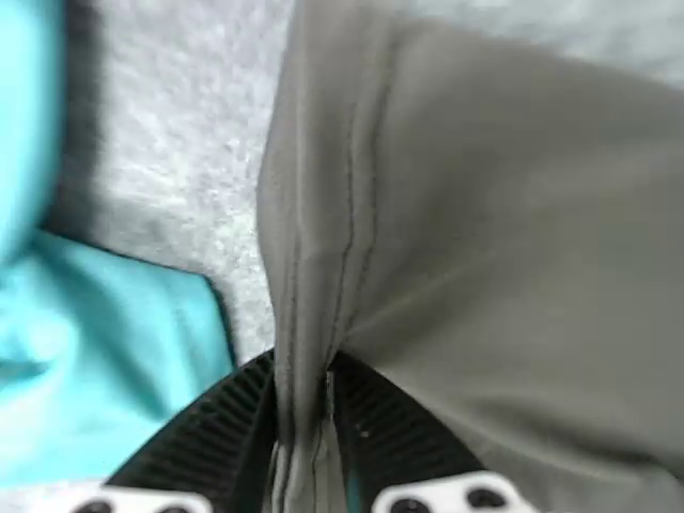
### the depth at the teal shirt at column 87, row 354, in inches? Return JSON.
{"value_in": 4.4}

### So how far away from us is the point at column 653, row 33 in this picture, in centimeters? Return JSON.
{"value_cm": 9.8}

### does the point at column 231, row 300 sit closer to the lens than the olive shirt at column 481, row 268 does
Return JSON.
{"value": false}

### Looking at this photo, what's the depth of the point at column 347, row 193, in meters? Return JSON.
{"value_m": 0.111}

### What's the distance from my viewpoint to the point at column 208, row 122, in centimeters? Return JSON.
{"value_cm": 11.0}

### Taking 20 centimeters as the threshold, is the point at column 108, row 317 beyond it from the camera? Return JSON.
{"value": false}

